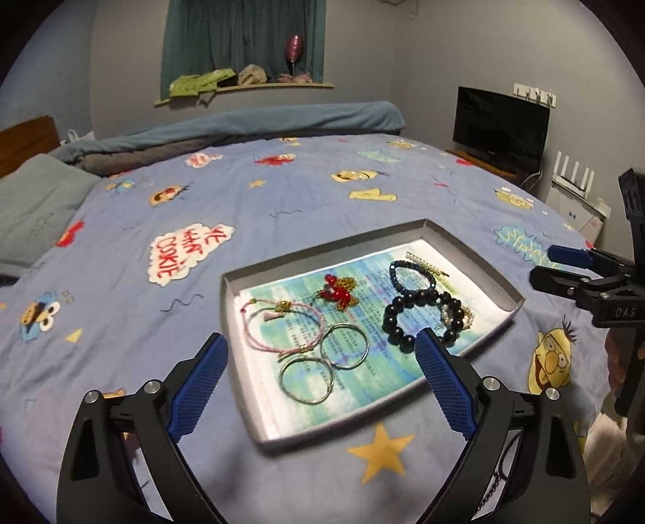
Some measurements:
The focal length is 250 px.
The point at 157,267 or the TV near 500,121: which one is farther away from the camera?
TV near 500,121
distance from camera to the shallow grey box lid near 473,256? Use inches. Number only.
10.9
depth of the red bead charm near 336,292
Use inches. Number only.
10.6
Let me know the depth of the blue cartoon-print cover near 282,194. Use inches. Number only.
19.9
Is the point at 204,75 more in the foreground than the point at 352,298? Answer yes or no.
No
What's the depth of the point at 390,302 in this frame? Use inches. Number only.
10.5
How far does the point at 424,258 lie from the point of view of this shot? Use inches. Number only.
12.6
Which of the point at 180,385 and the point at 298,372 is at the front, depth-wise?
point at 180,385
